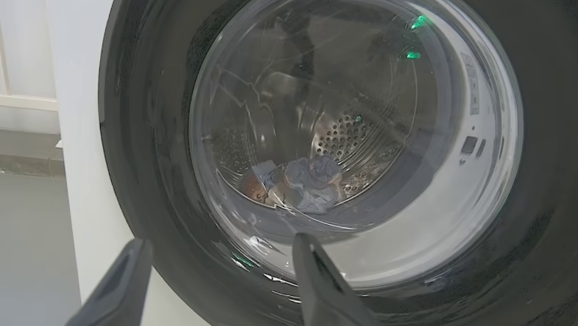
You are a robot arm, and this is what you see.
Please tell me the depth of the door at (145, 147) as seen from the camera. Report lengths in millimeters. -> ~364 mm
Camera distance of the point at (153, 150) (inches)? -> ~14.5 in
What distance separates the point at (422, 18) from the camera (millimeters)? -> ~383 mm
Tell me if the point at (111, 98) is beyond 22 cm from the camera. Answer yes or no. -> yes
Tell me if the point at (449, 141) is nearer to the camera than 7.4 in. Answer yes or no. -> no
